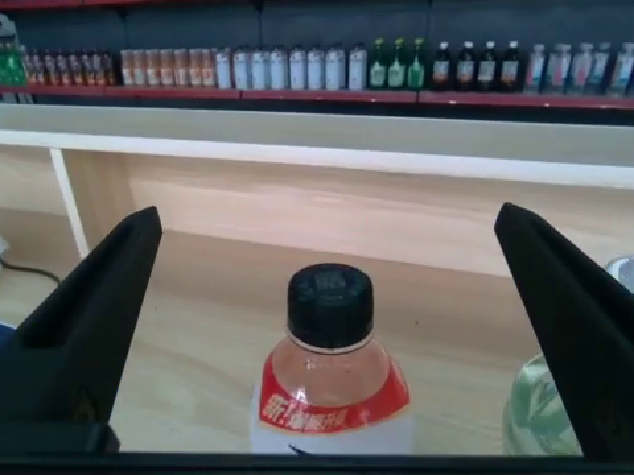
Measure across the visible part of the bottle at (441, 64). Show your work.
True size ~ 18.0 cm
Edge pixels: (441, 42), (441, 90)
Apparent size = 90 - 42 = 48 px
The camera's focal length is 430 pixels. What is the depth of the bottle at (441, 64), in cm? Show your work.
Distance = focal length * true size / apparent size = 430 * 18.0 / 48 = 161.2 cm
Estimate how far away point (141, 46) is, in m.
2.214
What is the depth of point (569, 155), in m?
0.367
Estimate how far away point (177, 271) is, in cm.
52.1
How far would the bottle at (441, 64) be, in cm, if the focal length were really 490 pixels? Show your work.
Distance = focal length * true size / apparent size = 490 * 18.0 / 48 = 183.8 cm
